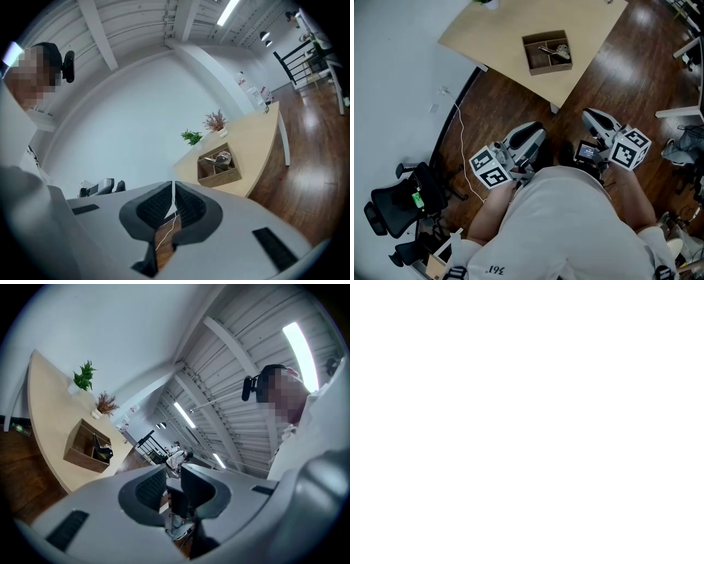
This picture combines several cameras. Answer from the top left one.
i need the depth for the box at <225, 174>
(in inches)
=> Approximately 11.4 inches.
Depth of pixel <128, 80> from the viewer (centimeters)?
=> I'd say 114.4 centimeters.
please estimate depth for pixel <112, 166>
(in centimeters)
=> About 101.5 centimeters.
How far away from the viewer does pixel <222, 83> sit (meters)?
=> 1.142 meters, roughly.
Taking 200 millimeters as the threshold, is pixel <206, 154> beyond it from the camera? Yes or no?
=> yes
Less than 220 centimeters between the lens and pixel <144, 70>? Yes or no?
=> yes
